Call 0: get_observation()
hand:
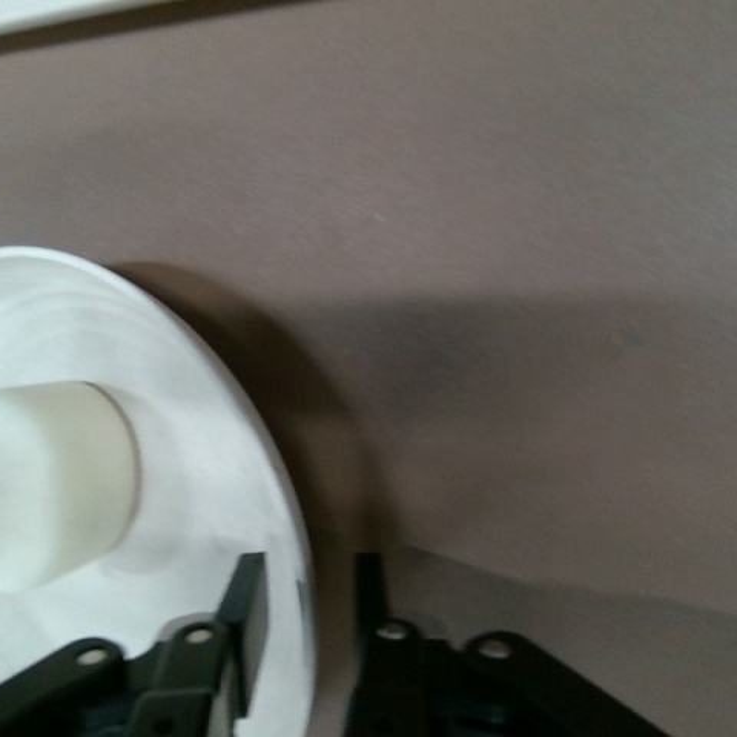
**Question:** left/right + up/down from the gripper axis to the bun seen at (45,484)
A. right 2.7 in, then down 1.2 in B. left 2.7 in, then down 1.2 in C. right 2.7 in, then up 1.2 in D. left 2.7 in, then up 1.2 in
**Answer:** D

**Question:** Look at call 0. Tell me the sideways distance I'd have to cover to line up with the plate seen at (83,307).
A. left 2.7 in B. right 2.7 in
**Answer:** A

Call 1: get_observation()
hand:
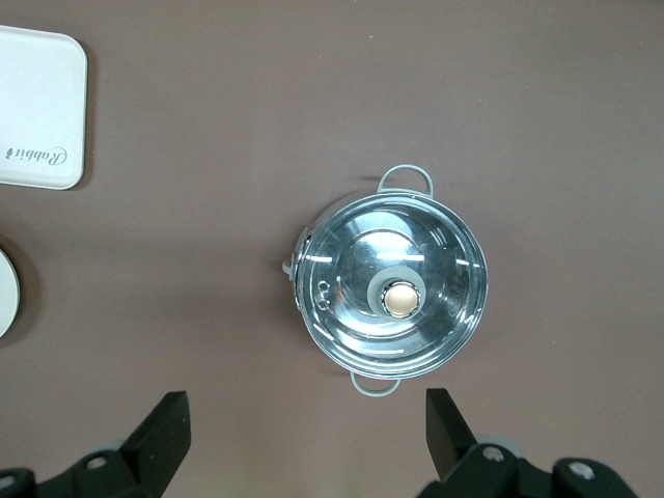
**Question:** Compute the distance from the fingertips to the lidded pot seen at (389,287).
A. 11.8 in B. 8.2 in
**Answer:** A

